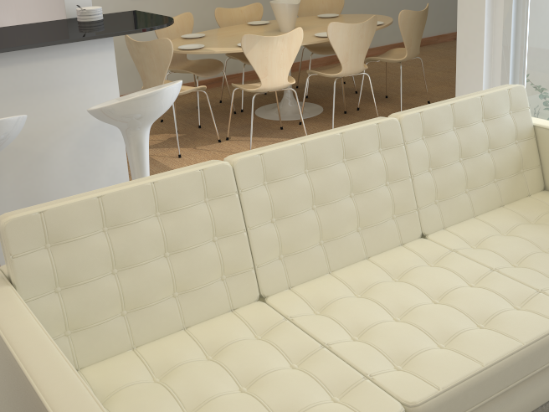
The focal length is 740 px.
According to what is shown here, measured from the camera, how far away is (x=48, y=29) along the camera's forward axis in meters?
3.72

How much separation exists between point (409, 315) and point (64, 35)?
6.98 ft

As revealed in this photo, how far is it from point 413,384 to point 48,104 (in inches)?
89.1

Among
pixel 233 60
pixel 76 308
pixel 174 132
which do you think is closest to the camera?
pixel 76 308

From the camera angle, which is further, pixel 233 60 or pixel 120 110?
pixel 233 60

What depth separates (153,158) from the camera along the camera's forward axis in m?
5.56

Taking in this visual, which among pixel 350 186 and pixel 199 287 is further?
pixel 350 186

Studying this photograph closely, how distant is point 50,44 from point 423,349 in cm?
216

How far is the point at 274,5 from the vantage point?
617cm

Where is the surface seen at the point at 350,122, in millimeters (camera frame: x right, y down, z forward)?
(636, -700, 6190)

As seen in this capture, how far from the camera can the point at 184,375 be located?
2240mm

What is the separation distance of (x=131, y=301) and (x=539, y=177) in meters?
1.99

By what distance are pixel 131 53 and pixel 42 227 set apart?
356 centimetres

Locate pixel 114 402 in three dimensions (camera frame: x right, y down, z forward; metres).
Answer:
(-0.45, 0.55, 2.15)

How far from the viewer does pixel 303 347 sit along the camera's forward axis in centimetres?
235

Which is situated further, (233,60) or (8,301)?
(233,60)

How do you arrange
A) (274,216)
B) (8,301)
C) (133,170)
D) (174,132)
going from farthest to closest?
1. (174,132)
2. (133,170)
3. (274,216)
4. (8,301)

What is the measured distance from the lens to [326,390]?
7.10ft

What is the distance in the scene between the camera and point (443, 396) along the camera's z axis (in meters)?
2.13

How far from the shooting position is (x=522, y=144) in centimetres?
334

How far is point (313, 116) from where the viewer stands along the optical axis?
21.0ft

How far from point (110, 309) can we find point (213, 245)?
0.40 metres

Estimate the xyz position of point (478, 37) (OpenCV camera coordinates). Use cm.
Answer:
(145, -120, 520)
